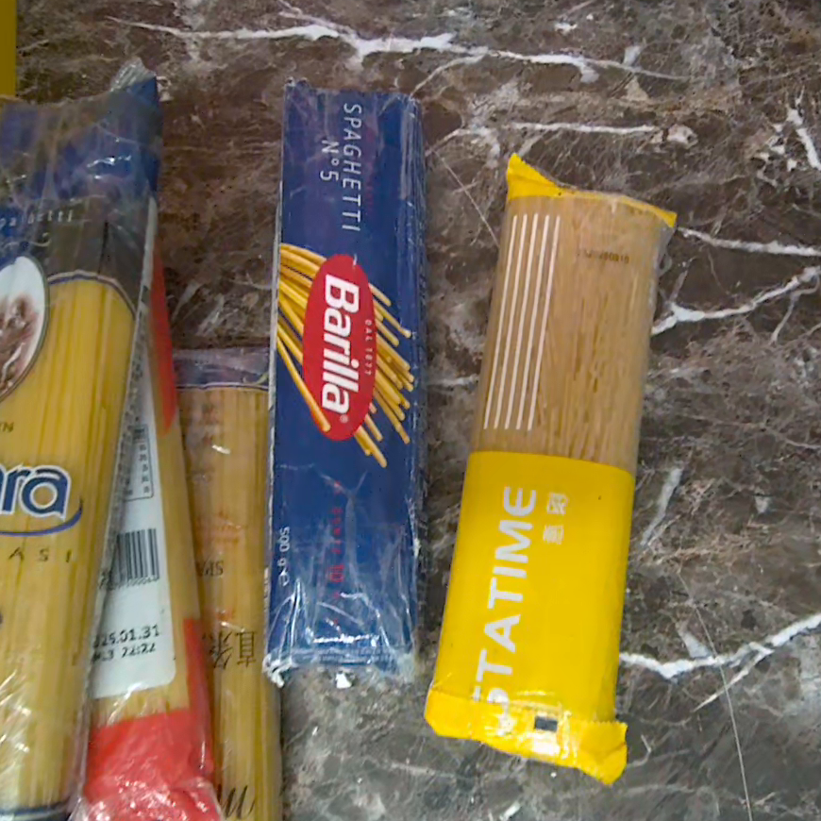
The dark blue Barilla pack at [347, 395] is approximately 7 centimetres in width.
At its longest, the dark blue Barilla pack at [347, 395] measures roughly 26 centimetres.
